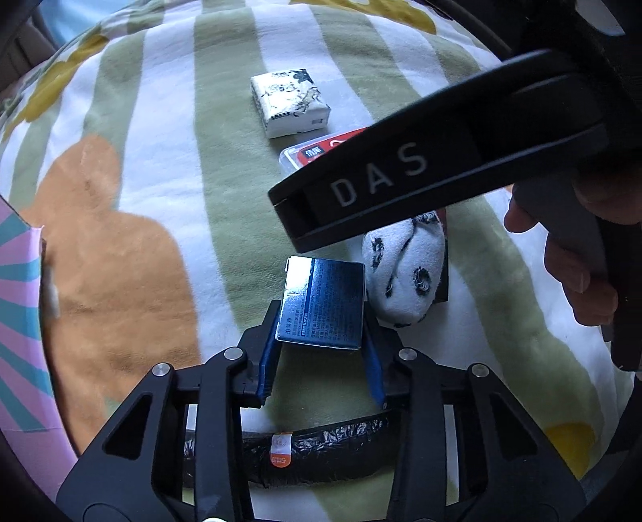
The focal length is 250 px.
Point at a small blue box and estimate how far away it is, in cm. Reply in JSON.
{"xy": [323, 302], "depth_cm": 9.8}
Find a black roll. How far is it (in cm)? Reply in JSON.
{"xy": [321, 453], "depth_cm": 8.1}
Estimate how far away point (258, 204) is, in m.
0.142
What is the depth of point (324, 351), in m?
0.117
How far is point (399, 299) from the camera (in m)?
0.097
